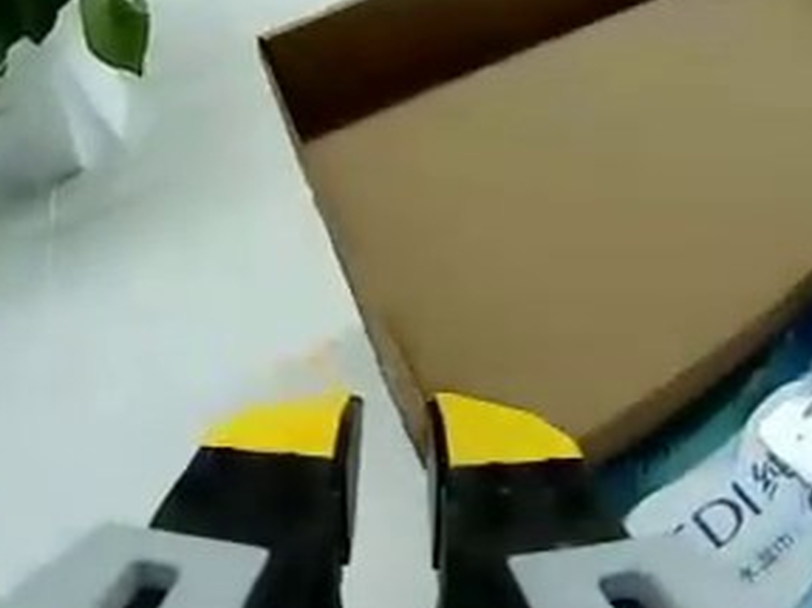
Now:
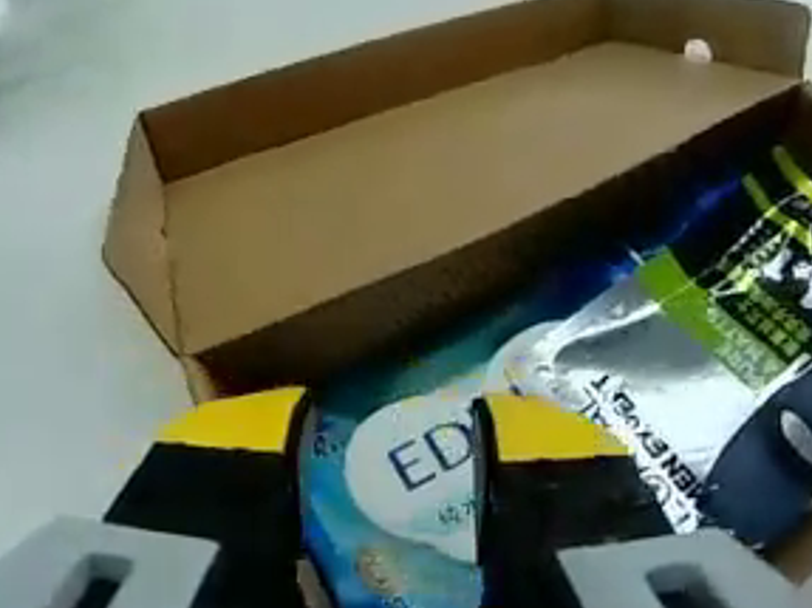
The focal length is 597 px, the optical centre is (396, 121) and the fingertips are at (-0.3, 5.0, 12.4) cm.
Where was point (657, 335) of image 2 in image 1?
out of view
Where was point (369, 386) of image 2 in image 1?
[635, 476]
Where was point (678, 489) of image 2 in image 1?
out of view
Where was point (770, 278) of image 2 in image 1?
out of view
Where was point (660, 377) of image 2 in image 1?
out of view
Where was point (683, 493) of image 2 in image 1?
out of view
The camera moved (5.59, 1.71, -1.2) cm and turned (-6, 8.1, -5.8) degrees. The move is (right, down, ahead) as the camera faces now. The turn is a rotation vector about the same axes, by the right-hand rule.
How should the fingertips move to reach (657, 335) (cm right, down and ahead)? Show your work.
In image 1: out of view, so can't triangulate
Depth ≈ 20.0 cm
Right of the camera ≈ 9.9 cm
Down from the camera ≈ 8.1 cm
From the fingertips = (right, down, depth) − fingertips = (9.9, 8.1, 20.0) − (-0.3, 5.0, 12.4) = (10.2, 3.1, 7.6) cm
Would closing now pinch that exact spot? no
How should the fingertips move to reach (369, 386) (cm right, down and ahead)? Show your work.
In image 1: (635, 476)
Lens distortion: too large to triangulate
Depth ≈ 20.8 cm
Right of the camera ≈ -1.0 cm
Down from the camera ≈ 9.9 cm
From the fingertips = (right, down, depth) − fingertips = (-1.0, 9.9, 20.8) − (-0.3, 5.0, 12.4) = (-0.7, 4.9, 8.4) cm
Would closing now pinch that exact spot? no
